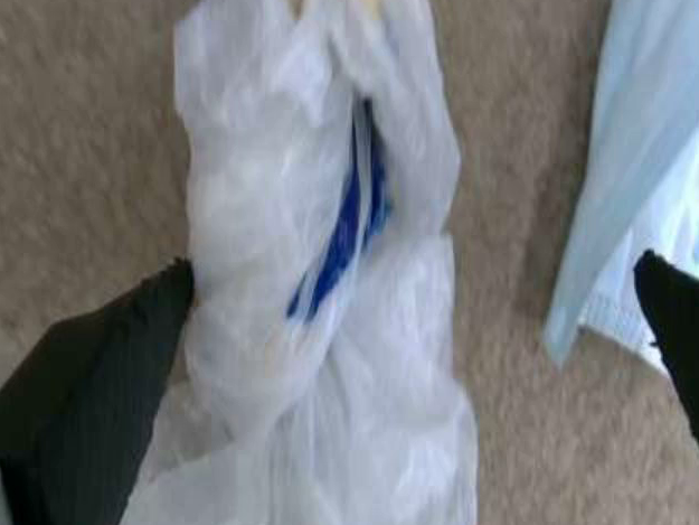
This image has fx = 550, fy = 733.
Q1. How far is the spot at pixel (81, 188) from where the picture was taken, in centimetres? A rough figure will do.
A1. Its depth is about 13 centimetres.

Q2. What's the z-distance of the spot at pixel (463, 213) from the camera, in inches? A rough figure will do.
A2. Estimated at 6 inches.

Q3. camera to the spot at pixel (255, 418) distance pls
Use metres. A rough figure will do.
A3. Its depth is about 0.12 metres.

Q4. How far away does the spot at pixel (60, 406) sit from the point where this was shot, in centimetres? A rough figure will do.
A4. Approximately 7 centimetres.

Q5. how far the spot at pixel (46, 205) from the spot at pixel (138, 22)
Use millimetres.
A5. Straight line: 38 millimetres.

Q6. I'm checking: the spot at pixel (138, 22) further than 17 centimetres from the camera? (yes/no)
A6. no

